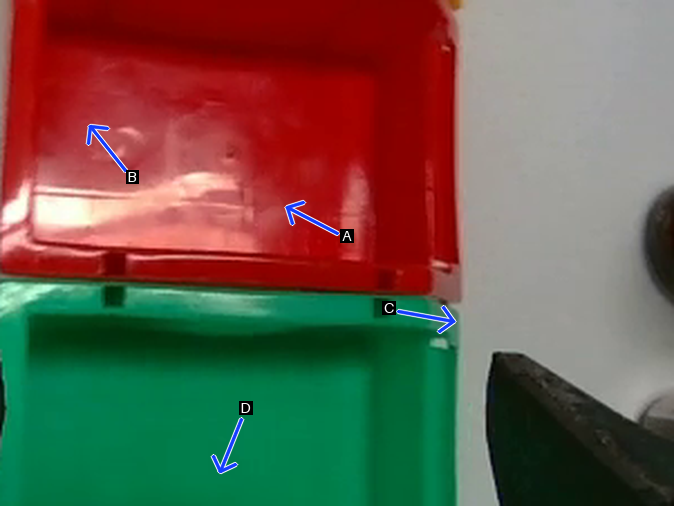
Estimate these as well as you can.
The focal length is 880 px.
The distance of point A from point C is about 8 centimetres.
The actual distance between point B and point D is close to 14 centimetres.
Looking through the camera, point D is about 34 centimetres away.
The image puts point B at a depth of 34 centimetres.
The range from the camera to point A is 36 centimetres.
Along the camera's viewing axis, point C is 32 centimetres out.
